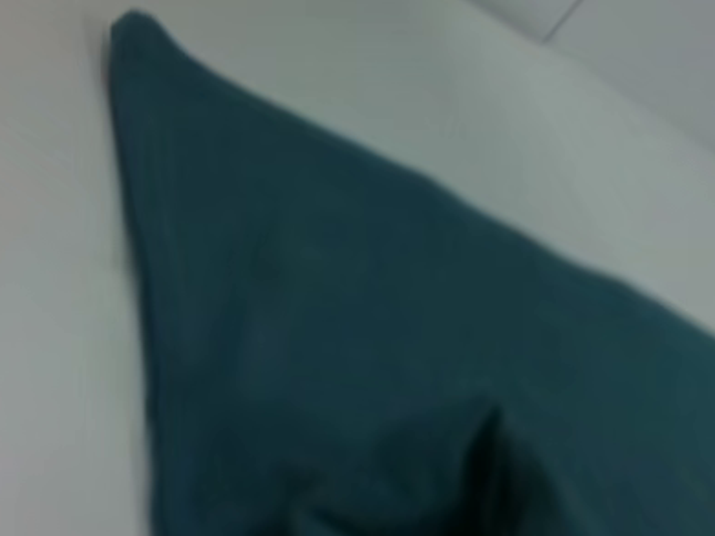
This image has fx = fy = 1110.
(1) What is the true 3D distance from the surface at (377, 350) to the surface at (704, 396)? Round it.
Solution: 25 cm
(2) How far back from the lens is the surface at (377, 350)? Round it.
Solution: 41 cm
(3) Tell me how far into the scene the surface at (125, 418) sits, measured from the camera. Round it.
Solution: 30 cm
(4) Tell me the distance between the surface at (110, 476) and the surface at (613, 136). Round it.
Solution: 68 cm
